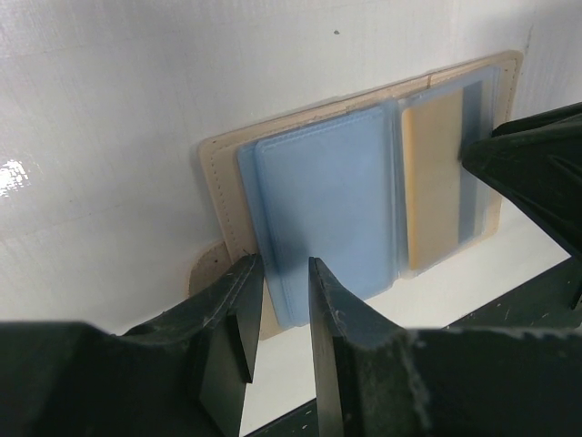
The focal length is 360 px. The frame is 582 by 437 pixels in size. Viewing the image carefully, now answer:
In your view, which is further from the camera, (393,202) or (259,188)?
(393,202)

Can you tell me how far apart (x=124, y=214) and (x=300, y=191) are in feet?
0.217

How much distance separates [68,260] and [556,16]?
234mm

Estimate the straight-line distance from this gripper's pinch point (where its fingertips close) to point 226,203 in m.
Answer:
0.035

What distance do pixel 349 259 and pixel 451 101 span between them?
0.087 meters

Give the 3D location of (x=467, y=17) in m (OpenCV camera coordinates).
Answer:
(0.071, -0.084, 0.145)

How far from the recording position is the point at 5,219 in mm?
107

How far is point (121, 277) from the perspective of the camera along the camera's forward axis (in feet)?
0.434

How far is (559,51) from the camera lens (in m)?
0.179

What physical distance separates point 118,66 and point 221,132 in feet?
0.118

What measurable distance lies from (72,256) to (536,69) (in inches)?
8.82

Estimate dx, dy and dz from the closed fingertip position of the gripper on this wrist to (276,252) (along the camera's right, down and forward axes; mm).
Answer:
(-3, -3, 5)

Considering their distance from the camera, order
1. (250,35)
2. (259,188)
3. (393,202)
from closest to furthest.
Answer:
(250,35) → (259,188) → (393,202)

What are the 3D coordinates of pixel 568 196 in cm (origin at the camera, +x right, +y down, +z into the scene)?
(10.8, -1.0, 13.9)

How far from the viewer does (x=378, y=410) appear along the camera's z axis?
3.7 centimetres

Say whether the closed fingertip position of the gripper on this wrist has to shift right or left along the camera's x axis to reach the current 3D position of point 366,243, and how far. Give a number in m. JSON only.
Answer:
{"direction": "right", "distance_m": 0.040}

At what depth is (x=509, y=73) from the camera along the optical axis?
170mm

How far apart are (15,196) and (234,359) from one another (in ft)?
0.268

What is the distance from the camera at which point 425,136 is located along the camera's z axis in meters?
0.161

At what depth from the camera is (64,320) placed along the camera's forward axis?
13.0cm

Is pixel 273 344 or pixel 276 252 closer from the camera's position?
pixel 276 252

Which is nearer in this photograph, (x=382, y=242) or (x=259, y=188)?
(x=259, y=188)

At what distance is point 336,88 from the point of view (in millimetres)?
135

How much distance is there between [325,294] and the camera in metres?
0.098

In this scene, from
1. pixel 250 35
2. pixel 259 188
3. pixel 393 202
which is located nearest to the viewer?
pixel 250 35

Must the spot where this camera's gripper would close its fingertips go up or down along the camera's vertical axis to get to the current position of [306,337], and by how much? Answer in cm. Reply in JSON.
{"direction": "down", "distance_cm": 4.8}

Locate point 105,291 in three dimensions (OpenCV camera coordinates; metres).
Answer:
(-0.071, 0.026, 0.132)
